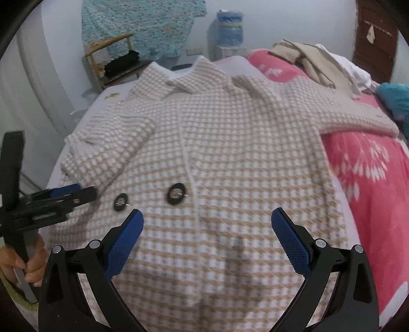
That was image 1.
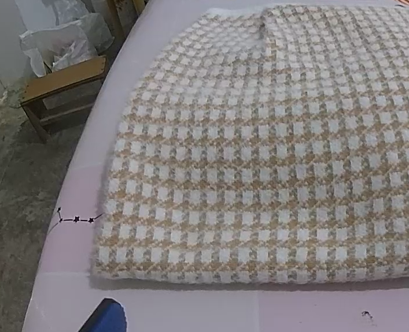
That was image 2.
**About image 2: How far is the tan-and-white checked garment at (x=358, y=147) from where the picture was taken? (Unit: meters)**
about 0.213 m

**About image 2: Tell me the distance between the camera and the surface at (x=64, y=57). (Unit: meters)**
about 1.190 m

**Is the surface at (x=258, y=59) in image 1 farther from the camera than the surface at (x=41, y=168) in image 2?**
no

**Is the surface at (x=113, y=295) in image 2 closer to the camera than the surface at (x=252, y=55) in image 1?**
yes

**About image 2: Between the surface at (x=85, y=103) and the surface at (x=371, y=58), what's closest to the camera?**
the surface at (x=371, y=58)

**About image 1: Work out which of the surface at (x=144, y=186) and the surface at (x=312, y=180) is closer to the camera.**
the surface at (x=312, y=180)

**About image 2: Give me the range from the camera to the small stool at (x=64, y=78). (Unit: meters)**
about 1.018 m

